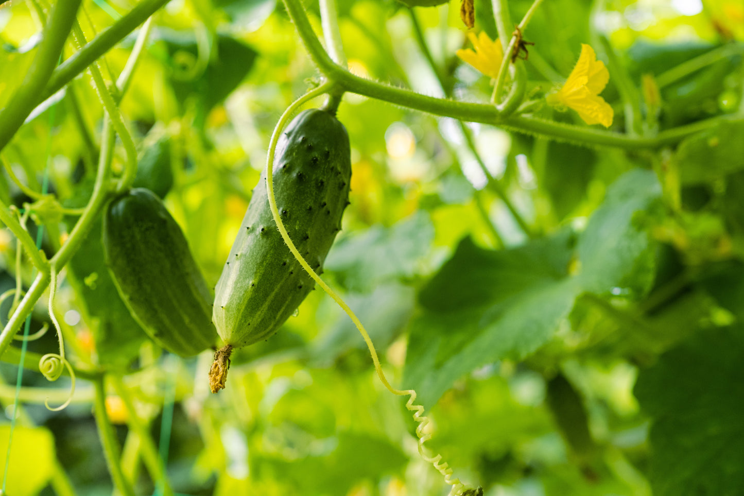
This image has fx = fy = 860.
Q1. Give me the depth of the yellow blossom seen at <585, 89>. [millimetres]
A1. 311 mm.

Q2. How far does the pale green tendril seen at <53, 359> lie from the point of view of this shot in millimetres?
A2. 316 mm.

Q3. Give me the range from the camera to the large green leaf seen at <526, 289>. [millimetres]
A3. 453 mm.

